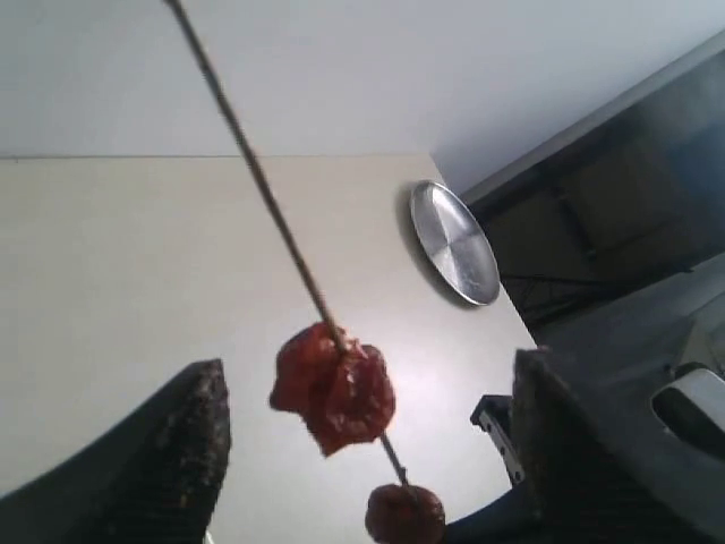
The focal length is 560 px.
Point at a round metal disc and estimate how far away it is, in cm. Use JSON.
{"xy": [454, 243], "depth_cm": 82.2}
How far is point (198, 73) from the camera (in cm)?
39.6
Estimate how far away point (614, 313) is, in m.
2.16
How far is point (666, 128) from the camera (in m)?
3.10
